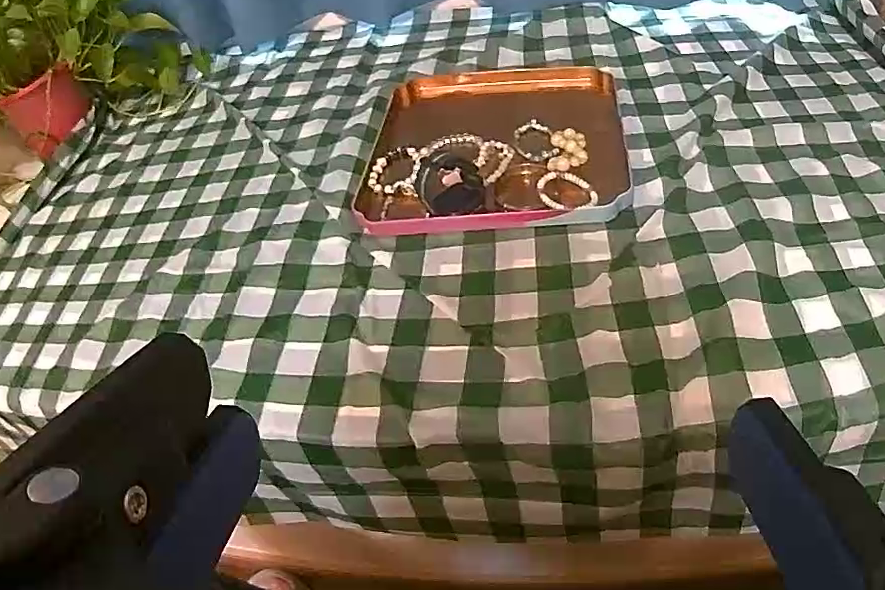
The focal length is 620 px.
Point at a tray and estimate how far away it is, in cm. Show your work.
Pixel: (489, 103)
Endpoints: (367, 157), (623, 140)
Span in the image = sqrt((623 - 367)^2 + (157 - 140)^2) = 257 px
Physical span ≈ 26.4 cm
Distance from the camera = focal length * physical span / span in the image = 620 * 26.4 / 257 = 63.7 cm
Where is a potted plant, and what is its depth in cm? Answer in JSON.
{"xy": [29, 49], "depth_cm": 65.5}
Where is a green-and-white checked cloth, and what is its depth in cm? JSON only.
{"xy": [822, 243], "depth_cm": 46.1}
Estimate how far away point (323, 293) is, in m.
0.50
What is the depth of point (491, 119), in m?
0.66
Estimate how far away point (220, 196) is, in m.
0.63
